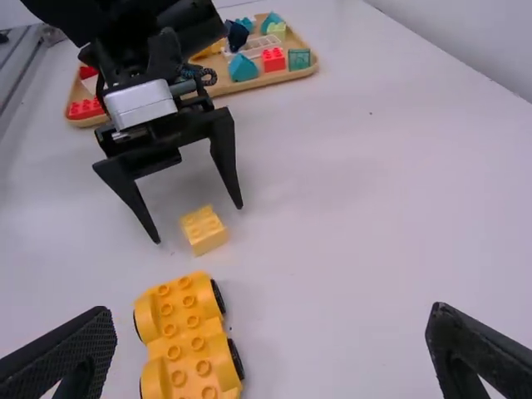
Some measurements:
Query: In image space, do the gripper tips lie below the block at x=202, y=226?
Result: yes
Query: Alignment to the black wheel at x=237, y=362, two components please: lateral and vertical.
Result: left: 2.0 cm, down: 10.8 cm
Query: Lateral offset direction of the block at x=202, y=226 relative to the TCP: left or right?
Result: left
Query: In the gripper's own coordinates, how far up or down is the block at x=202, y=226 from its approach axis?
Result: down: 7.0 cm
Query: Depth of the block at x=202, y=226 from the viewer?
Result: 28.5 cm
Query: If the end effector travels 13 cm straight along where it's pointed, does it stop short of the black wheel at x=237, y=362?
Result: no
